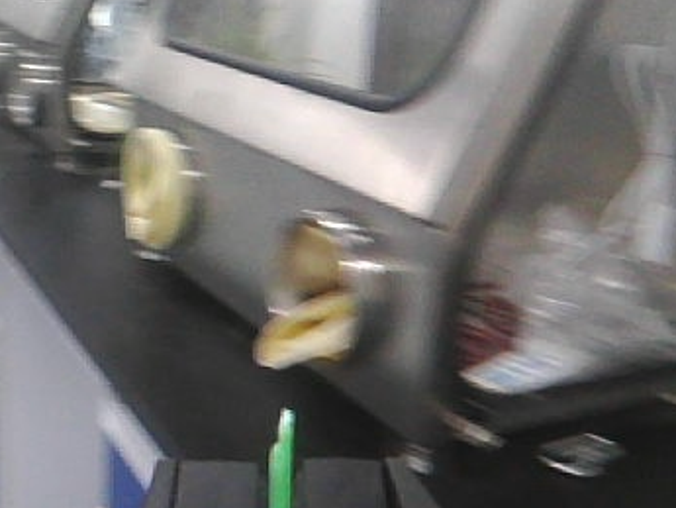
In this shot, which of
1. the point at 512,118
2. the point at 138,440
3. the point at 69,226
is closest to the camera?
the point at 512,118

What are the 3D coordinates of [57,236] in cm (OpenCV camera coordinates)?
(-40.4, -2.5, 137.7)

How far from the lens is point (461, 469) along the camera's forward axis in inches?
33.07

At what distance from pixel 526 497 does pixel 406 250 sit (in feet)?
0.781

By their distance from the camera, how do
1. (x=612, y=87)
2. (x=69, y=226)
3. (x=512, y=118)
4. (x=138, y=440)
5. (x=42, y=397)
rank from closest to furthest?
(x=512, y=118)
(x=612, y=87)
(x=138, y=440)
(x=69, y=226)
(x=42, y=397)

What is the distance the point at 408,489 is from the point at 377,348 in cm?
70.5

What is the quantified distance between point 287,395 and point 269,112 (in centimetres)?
27.5

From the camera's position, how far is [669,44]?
2.828 ft

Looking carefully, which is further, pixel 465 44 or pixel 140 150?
pixel 140 150

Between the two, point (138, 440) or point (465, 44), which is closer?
point (465, 44)

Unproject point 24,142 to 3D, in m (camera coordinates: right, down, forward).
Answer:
(-0.645, -0.230, 1.968)

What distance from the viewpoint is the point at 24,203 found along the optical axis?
5.053 feet

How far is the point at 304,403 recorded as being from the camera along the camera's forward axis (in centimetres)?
90.2

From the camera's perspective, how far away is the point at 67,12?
1729 millimetres

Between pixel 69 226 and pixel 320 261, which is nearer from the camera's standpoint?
pixel 320 261

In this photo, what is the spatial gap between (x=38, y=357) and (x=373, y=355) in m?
1.002

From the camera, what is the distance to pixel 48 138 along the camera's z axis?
1809mm

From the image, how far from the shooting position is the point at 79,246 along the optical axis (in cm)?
133.1

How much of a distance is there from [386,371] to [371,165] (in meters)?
0.174

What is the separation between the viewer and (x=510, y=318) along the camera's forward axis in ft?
2.796

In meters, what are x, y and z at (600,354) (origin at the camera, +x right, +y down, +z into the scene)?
(0.234, 0.090, 0.885)

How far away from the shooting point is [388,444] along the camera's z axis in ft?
2.749

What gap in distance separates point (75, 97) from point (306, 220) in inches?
39.85
